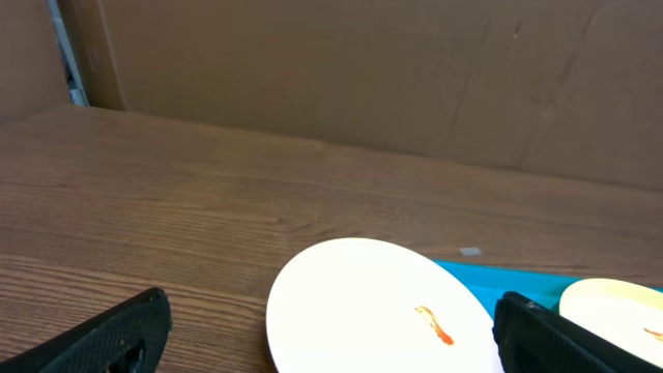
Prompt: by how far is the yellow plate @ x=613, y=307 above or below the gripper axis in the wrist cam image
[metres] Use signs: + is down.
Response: 0.184

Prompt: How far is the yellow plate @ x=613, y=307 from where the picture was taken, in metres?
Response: 0.336

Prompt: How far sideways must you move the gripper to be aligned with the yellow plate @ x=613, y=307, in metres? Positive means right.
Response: 0.284

